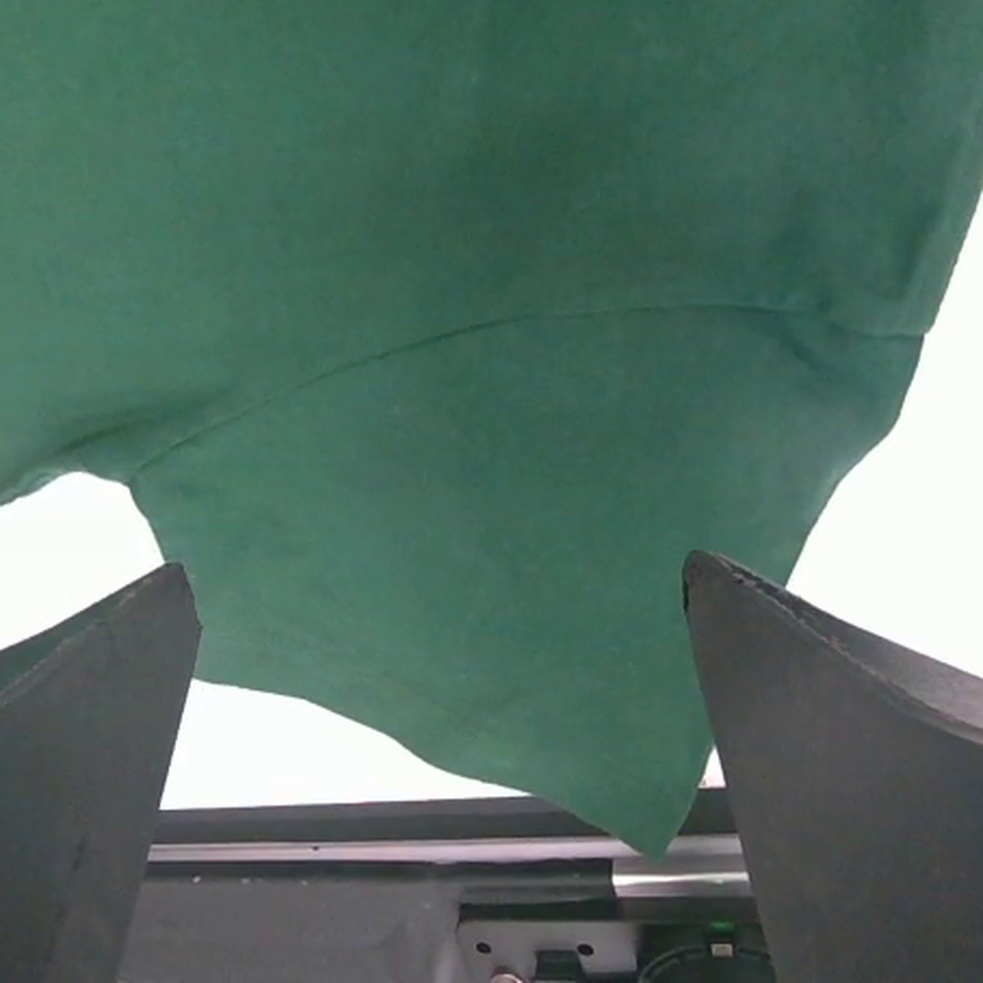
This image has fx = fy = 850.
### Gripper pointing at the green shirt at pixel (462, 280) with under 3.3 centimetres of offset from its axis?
yes

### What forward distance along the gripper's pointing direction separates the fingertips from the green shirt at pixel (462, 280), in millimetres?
approximately 105 millimetres

